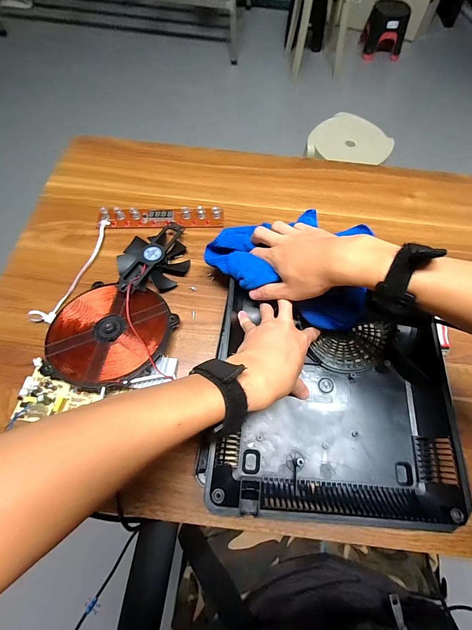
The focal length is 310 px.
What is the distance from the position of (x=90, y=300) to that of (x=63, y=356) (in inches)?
3.34

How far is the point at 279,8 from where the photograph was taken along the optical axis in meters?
2.055

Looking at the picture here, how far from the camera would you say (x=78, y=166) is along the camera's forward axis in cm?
56.0

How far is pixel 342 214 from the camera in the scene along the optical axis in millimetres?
530

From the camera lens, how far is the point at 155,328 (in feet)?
1.414

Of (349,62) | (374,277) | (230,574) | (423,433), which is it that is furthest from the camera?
(349,62)

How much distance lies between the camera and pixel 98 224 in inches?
20.26

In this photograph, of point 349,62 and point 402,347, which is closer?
point 402,347

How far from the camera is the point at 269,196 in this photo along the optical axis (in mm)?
551

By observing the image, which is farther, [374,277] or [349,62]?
[349,62]

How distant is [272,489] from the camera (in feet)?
1.177

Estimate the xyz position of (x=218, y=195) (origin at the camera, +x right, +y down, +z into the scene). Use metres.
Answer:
(-0.031, -0.216, 0.554)

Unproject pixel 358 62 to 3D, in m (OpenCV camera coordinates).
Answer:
(0.842, -1.736, 2.029)

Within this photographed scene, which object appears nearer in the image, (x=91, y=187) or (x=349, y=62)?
(x=91, y=187)

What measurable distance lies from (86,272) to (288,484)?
409 millimetres

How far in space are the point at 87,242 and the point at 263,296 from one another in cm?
32.1

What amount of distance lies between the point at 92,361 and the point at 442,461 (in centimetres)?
43.2

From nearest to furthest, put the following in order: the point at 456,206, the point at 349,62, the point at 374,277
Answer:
the point at 374,277 < the point at 456,206 < the point at 349,62

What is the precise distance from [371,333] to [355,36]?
101.51 inches

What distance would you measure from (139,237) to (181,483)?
14.13 inches

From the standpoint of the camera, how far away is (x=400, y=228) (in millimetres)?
511

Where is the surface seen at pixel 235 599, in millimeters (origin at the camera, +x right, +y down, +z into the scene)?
(0, 372, 422)

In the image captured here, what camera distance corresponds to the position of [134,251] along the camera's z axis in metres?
0.498
